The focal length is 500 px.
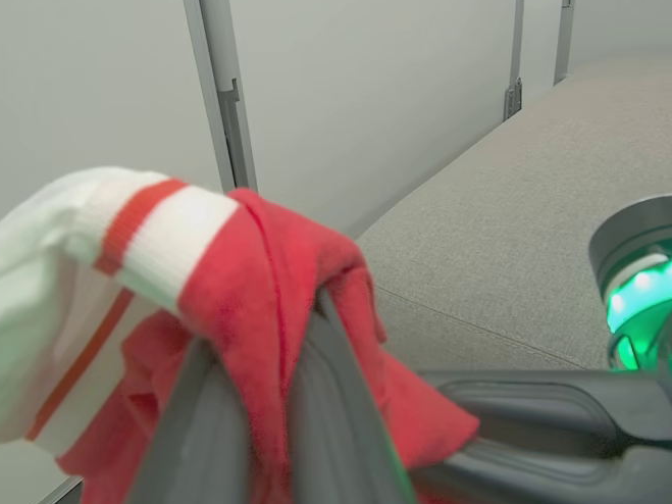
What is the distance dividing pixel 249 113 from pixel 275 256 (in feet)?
2.34

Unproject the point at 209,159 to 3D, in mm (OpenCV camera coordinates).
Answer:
(-185, -136, 711)

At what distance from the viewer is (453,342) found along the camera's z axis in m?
0.49

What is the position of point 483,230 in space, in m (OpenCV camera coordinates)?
(0.161, -0.025, 0.564)

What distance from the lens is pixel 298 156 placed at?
87.3 centimetres

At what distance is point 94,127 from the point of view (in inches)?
21.76

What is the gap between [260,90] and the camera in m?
0.75

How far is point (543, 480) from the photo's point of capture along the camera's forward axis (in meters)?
0.10

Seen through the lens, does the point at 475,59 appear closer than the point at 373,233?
No

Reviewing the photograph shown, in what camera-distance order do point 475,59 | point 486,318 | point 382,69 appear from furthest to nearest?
point 475,59 → point 382,69 → point 486,318

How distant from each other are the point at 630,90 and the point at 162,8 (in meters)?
0.78

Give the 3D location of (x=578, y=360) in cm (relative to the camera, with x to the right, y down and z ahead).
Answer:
(19.5, 8.7, 43.1)

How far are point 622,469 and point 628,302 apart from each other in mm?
64

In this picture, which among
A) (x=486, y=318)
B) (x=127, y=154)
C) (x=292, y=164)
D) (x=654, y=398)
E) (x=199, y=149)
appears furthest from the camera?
(x=292, y=164)

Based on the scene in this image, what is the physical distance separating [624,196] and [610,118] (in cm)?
26.3

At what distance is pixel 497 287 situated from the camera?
1.624ft

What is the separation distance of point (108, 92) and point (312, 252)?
1.869ft

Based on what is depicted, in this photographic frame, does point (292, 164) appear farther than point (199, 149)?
Yes

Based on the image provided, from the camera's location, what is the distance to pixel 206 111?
2.239ft

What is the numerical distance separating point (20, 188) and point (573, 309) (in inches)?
22.17

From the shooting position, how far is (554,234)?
537 mm

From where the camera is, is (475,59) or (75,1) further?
(475,59)

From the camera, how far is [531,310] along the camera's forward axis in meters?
0.47
